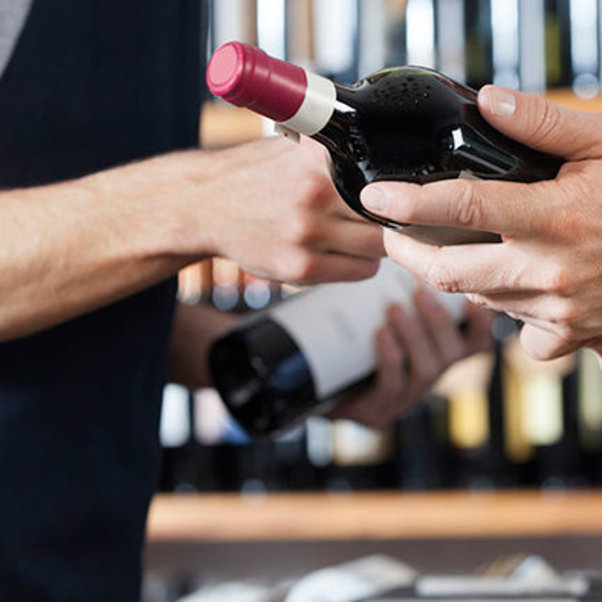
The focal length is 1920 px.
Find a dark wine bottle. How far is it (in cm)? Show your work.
Pixel: (382, 129)
Opposite edges: (208, 67), (550, 178)
Apparent size = sqrt((550 - 208)^2 + (178 - 67)^2) = 360 px
Physical size: about 18.0 cm
Depth = focal length * physical size / apparent size = 1920 * 18.0 / 360 = 96.0 cm
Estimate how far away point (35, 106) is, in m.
1.230
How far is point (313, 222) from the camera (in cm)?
110.8
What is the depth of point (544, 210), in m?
0.958
